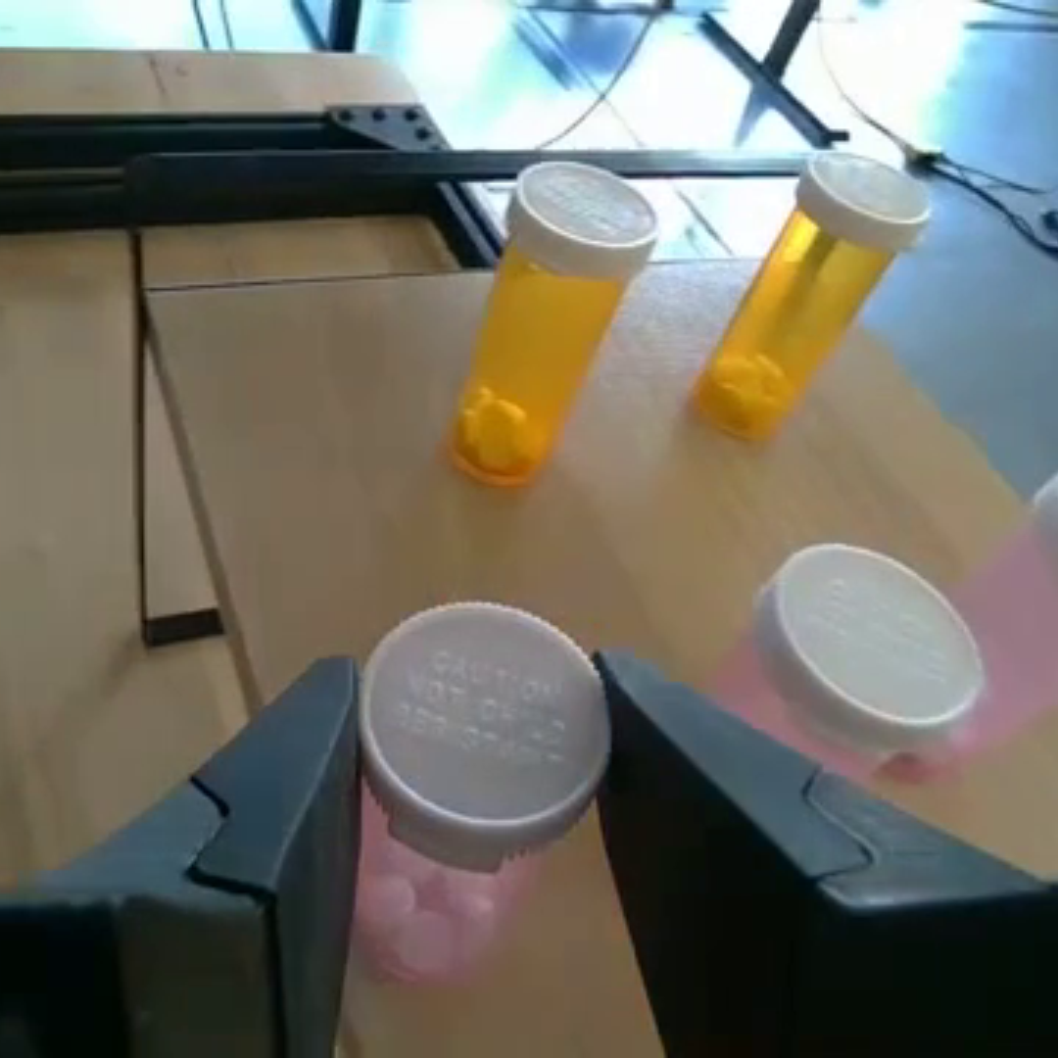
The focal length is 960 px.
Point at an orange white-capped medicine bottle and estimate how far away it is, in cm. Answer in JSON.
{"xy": [583, 218], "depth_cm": 16.0}
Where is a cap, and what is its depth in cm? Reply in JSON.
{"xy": [483, 724], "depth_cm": 9.3}
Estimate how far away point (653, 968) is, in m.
0.085
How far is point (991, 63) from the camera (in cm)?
333.1
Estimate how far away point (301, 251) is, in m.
0.496
